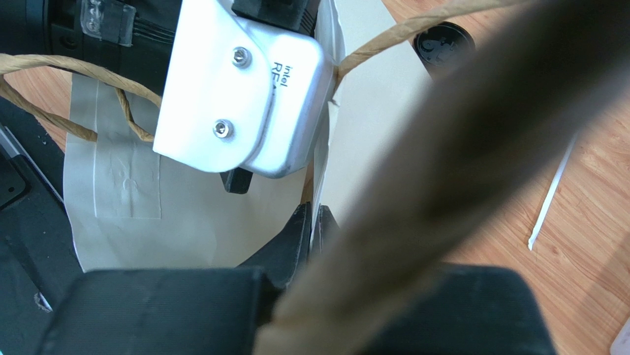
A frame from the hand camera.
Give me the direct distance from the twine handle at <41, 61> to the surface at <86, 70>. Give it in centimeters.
1.6 cm

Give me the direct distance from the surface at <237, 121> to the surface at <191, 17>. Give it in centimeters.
3.1 cm

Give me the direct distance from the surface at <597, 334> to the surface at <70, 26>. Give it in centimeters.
55.7 cm

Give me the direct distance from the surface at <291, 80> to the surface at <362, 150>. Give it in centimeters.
34.6 cm

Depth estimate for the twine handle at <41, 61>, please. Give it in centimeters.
13.1 cm

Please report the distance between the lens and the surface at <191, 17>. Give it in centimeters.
8.7 cm

